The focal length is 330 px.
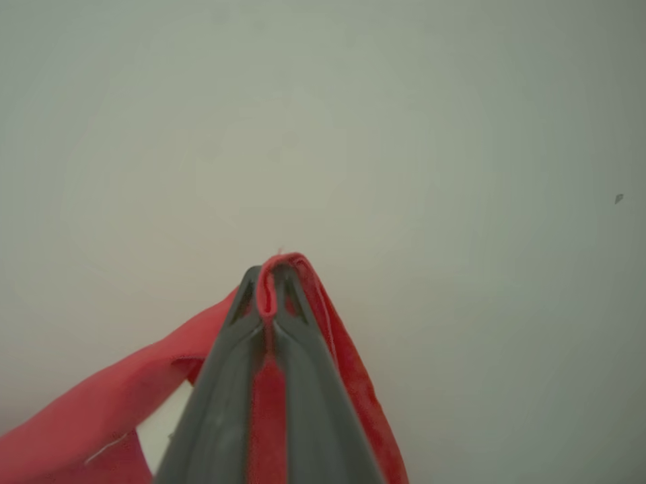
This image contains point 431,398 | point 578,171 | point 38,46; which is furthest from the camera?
point 431,398

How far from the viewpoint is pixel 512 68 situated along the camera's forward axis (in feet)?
0.63

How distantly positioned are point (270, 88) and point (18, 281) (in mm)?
194

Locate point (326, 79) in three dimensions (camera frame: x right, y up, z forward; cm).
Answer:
(0.1, 8.6, 18.1)

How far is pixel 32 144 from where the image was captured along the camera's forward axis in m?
0.17

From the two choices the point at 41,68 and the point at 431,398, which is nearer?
the point at 41,68

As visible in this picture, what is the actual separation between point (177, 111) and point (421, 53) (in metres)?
0.13

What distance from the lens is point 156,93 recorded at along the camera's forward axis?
172mm

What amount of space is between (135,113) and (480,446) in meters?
0.32

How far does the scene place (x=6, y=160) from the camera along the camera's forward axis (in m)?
0.17

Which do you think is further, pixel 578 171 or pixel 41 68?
pixel 578 171

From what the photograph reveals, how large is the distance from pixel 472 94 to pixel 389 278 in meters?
0.11

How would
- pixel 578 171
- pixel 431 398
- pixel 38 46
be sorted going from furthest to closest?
pixel 431 398
pixel 578 171
pixel 38 46

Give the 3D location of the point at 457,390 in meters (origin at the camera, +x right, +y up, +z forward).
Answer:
(0.092, -0.102, 0.228)

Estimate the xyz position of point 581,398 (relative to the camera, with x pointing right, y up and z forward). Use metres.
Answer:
(0.183, -0.112, 0.240)

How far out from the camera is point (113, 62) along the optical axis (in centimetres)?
16.6

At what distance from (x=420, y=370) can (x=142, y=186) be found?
210 mm

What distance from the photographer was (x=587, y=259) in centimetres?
21.8

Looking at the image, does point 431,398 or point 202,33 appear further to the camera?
point 431,398

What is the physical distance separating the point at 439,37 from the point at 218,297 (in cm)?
18.8

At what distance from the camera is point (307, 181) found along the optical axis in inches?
7.47

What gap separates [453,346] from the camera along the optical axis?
0.723 ft

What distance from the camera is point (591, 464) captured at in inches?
10.09
